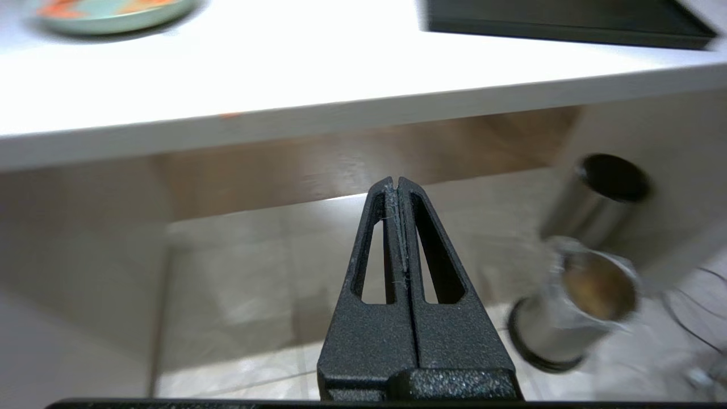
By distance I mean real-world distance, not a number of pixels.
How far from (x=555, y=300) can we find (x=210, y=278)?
3.209 feet

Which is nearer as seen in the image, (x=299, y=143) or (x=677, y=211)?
(x=677, y=211)

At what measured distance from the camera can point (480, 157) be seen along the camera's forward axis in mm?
1615

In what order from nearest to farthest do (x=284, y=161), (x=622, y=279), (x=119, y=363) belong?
(x=119, y=363) → (x=622, y=279) → (x=284, y=161)

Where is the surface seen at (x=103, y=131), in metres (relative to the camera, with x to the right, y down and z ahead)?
(-0.226, -0.069, 0.319)

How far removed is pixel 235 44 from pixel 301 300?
2.830ft

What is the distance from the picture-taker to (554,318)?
81.6 cm

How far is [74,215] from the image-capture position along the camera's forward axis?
2.232 ft

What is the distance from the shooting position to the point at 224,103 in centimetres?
33.1

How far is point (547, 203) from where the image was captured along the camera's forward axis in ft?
4.73

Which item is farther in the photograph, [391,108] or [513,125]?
[513,125]

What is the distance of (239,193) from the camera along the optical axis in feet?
4.63

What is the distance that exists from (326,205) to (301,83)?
1.05 m

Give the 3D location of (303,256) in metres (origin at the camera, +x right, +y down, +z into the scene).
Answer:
(-0.200, 0.152, 1.236)

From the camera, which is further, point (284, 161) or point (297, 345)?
point (284, 161)

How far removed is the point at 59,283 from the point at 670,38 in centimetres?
95.0

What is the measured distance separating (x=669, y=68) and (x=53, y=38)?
680 millimetres

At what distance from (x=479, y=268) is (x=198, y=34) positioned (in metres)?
1.08

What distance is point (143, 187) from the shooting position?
1.00 m

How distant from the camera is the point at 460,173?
1.54 m

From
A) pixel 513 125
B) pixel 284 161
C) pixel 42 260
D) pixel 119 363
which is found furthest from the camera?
pixel 513 125

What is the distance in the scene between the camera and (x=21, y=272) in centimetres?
53.7

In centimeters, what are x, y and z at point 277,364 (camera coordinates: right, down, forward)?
(-23.4, 41.9, 100.3)
